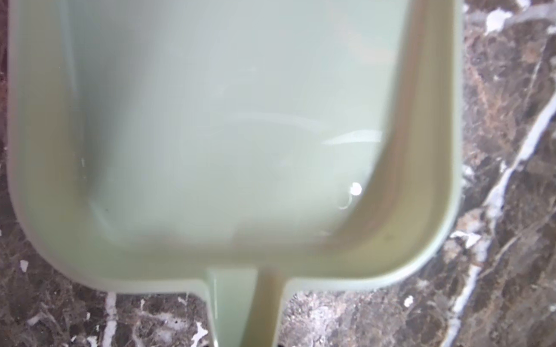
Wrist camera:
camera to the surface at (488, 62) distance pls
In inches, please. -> The camera sees the surface at (488, 62) at a depth of 5.3 in.
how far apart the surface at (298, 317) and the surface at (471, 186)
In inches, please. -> The estimated distance from the surface at (471, 186) to the surface at (298, 317) is 3.9 in.
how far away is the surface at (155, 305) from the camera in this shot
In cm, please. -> Measured from the camera, the surface at (155, 305) is 13.7 cm away.
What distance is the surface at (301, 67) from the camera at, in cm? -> The surface at (301, 67) has a depth from the camera of 9.8 cm.
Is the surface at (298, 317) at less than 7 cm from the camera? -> no
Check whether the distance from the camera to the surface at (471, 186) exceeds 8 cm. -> yes
